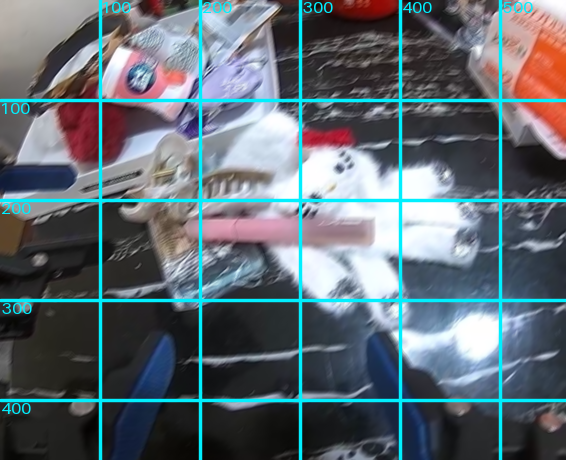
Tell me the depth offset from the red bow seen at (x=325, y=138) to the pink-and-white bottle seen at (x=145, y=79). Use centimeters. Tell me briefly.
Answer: Around 4.4cm deeper.
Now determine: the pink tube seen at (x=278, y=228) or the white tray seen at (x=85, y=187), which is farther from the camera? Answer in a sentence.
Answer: The white tray is further away.
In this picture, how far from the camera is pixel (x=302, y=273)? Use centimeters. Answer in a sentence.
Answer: It's roughly 22.3cm from the lens.
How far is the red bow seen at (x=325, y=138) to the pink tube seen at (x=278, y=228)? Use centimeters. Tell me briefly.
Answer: Around 6.9cm.
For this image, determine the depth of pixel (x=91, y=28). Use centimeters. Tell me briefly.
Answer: Maybe 32.5cm.
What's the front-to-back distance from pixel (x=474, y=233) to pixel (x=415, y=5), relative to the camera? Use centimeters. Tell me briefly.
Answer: 13.6cm, approximately.
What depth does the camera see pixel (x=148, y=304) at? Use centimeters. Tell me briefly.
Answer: 24.3cm from the camera.
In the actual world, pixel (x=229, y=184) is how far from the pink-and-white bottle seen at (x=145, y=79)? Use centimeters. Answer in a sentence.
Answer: The distance is about 13.4cm.
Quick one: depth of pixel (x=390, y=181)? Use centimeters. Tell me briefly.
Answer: Close to 23.1cm.
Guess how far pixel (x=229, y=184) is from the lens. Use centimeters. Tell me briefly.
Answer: Depth: 24.8cm.
